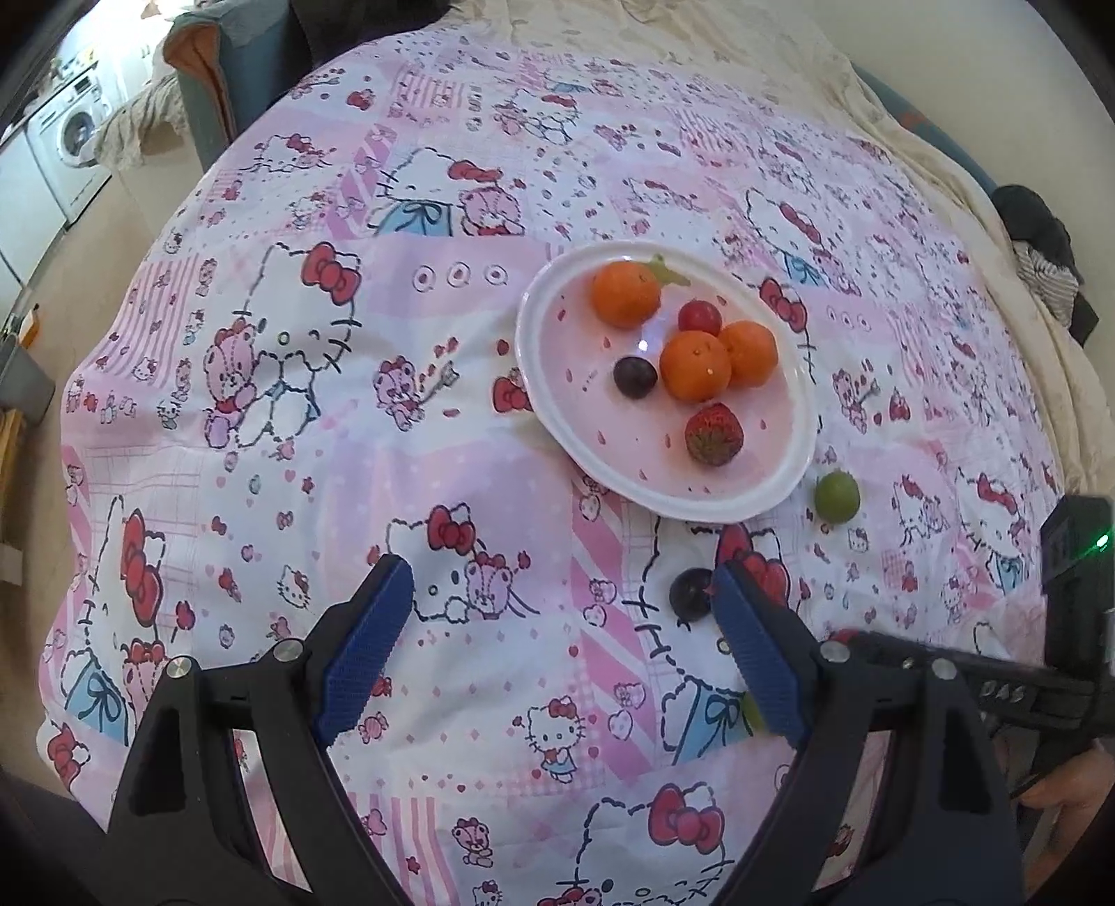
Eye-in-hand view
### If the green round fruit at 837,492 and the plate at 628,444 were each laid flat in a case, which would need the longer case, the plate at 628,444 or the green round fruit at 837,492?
the plate

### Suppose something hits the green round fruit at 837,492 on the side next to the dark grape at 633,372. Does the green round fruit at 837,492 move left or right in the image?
right

